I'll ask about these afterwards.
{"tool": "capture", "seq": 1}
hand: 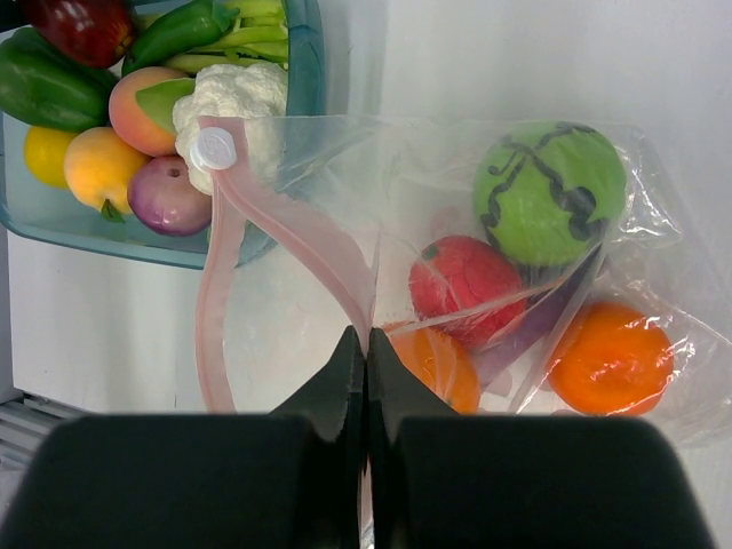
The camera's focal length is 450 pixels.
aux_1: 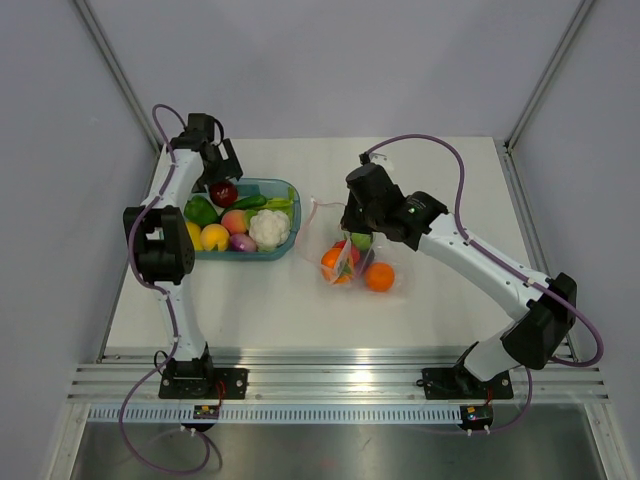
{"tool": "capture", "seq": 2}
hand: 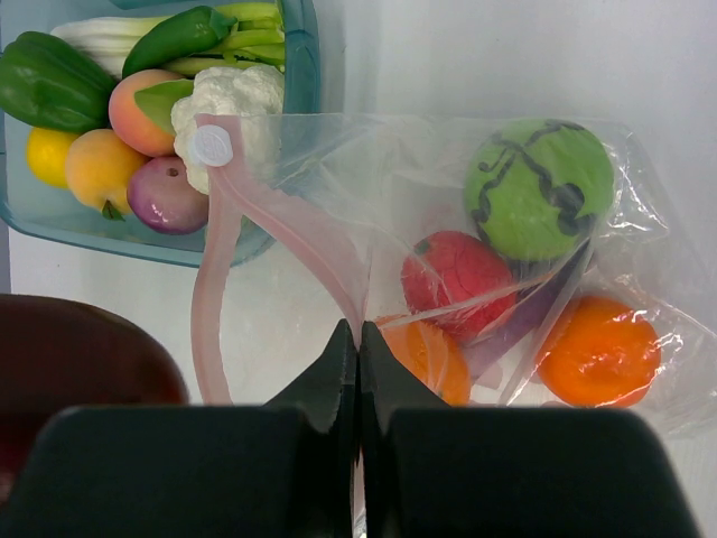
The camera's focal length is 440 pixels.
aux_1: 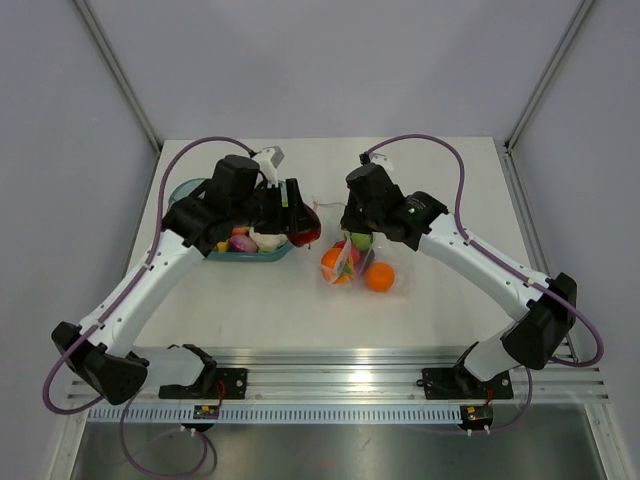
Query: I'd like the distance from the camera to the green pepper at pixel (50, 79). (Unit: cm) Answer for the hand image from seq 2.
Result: It's roughly 38.3 cm from the lens.
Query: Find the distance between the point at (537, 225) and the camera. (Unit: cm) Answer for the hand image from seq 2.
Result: I'd say 25.4 cm.
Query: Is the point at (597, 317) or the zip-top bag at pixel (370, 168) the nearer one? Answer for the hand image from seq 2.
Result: The point at (597, 317), it seems.
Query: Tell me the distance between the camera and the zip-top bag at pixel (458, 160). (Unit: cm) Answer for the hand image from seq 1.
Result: The zip-top bag at pixel (458, 160) sits about 34.4 cm away.
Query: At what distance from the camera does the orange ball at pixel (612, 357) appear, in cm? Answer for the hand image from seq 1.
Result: The depth is 26.6 cm.
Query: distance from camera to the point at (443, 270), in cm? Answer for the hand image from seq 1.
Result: Around 25.6 cm.
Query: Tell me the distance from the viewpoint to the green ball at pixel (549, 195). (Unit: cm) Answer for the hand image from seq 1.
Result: About 24.7 cm from the camera.
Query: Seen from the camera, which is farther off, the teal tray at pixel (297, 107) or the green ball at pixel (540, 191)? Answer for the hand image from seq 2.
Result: It's the teal tray.
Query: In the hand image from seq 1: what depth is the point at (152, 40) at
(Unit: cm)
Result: Approximately 37.2 cm.
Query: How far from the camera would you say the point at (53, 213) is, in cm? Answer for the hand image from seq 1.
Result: Its depth is about 43.1 cm.
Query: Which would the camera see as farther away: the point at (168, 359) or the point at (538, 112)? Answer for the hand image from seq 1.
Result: The point at (168, 359) is more distant.
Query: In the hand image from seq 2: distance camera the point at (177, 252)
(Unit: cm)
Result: That's 36.2 cm.
